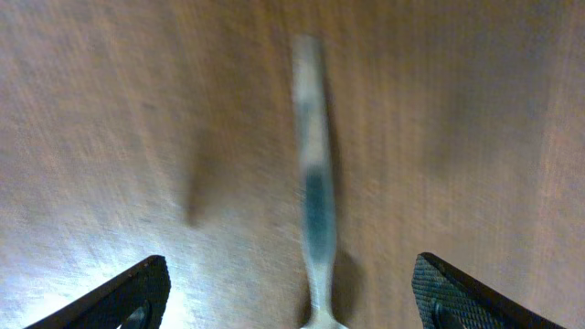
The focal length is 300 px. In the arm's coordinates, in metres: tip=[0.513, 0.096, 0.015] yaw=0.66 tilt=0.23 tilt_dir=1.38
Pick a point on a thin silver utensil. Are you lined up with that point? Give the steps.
Thin silver utensil: at (320, 238)
Spot straight below the gripper: (281, 233)
Error right in the image ≈ 0.016 m
Error up in the image ≈ -0.004 m
Image right, in the arm's axes = (cos(yaw), sin(yaw)) = (cos(0.66), sin(0.66)) = (0.790, 0.613)
Image up, in the arm's axes = (-sin(yaw), cos(yaw)) = (-0.613, 0.790)
Move = error right × image right + error up × image up = 0.016 × (0.790, 0.613) + (-0.004) × (-0.613, 0.790) = (0.015, 0.007) m
Goal = tip + move = (0.513, 0.096) + (0.015, 0.007) = (0.528, 0.103) m
Length of the move = √(0.015² + 0.007²) = 0.017 m
Lined up (within 0.02 m)? 0.017 < 0.02, so yes
